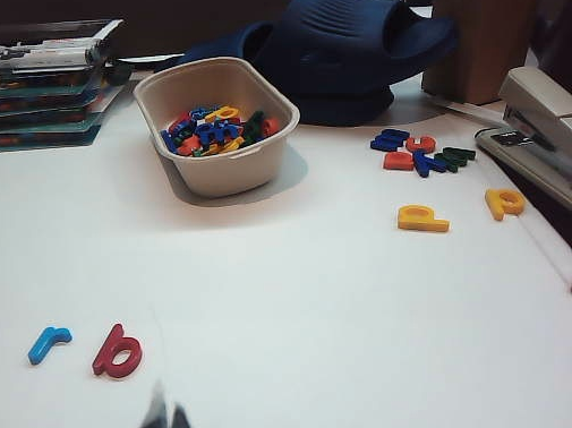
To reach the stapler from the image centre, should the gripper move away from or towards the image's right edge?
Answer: towards
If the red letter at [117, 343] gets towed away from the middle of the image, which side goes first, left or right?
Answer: left
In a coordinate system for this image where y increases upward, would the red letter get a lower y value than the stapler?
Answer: yes
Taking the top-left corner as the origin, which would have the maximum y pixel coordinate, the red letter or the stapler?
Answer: the red letter
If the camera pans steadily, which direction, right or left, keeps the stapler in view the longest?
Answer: right
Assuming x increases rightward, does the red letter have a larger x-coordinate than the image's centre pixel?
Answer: no
